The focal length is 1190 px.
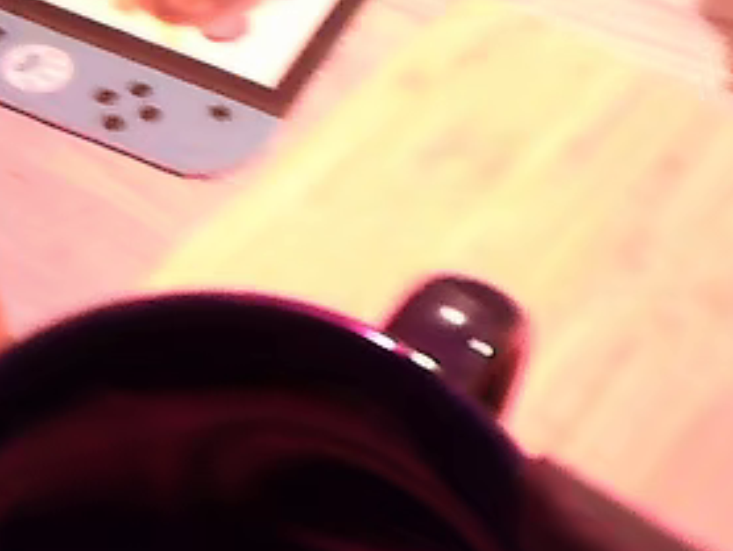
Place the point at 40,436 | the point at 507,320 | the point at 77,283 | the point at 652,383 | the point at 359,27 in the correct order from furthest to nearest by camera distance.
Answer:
1. the point at 359,27
2. the point at 77,283
3. the point at 652,383
4. the point at 507,320
5. the point at 40,436

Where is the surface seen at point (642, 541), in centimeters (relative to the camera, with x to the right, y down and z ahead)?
(2.4, 2.3, 11.0)

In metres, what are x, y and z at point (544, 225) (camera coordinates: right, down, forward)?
(0.042, -0.012, 0.294)

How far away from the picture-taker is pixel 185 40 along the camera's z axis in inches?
54.56

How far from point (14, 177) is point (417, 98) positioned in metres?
0.990

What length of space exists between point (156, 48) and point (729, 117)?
1.124 meters

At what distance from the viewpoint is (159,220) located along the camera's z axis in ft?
3.964

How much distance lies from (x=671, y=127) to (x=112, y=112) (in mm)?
1053

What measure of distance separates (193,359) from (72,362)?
16 millimetres

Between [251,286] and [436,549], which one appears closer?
[436,549]

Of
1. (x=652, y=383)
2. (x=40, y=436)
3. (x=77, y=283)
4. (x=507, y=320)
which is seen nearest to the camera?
(x=40, y=436)

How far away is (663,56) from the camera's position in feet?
4.845

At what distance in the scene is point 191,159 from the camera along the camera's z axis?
1264 mm

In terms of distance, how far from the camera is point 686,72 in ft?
4.801

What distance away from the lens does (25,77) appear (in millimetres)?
1323

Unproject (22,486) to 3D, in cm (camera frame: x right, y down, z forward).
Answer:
(-4.6, 2.8, 15.5)

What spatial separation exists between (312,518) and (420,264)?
0.116 m

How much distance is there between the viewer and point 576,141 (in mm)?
313

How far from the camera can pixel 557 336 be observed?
27.4 centimetres

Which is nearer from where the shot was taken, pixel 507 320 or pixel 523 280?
pixel 507 320

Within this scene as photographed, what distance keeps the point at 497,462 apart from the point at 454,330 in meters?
0.028

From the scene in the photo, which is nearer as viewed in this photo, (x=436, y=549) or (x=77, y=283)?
(x=436, y=549)

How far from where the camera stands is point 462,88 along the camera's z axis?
32.1cm
